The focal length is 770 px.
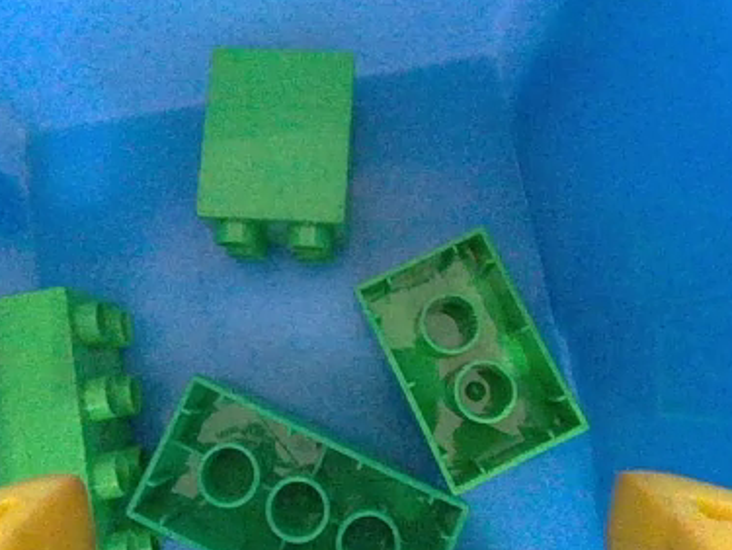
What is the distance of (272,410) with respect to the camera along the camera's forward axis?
0.528 ft

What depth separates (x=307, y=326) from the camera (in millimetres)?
188

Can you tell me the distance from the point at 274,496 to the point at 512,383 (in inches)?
2.13

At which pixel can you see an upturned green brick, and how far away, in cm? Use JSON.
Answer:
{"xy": [295, 508], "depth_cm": 16.5}

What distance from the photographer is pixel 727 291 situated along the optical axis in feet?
0.342

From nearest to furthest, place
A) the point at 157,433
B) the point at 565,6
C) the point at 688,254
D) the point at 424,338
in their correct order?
1. the point at 688,254
2. the point at 565,6
3. the point at 424,338
4. the point at 157,433

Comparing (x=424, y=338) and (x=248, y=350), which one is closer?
(x=424, y=338)

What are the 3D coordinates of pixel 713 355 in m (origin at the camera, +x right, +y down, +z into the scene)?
(0.049, 0.011, 0.111)

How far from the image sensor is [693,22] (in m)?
0.099

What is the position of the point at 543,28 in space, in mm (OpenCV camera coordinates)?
(37, -51, 156)

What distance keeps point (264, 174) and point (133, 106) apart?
45 millimetres

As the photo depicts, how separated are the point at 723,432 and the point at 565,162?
0.066 metres

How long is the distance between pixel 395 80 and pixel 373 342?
6.6 centimetres

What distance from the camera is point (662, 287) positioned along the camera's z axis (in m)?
0.124

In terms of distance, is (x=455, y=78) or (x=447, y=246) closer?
(x=447, y=246)

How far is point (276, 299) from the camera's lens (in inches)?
7.42

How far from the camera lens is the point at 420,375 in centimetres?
17.2

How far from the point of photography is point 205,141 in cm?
16.2
